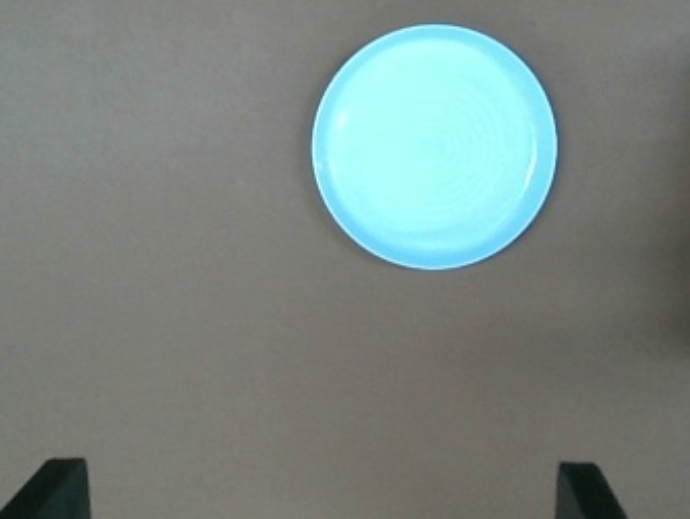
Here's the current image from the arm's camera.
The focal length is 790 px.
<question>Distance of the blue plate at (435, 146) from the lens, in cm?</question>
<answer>60.9 centimetres</answer>
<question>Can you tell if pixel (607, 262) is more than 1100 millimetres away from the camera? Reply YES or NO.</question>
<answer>NO</answer>
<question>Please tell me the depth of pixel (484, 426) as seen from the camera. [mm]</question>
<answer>642 millimetres</answer>
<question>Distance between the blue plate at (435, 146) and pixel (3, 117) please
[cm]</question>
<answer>34.4 centimetres</answer>
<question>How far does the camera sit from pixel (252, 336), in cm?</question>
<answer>64.3 centimetres</answer>
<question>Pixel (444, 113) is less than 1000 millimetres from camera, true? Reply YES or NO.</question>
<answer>YES</answer>
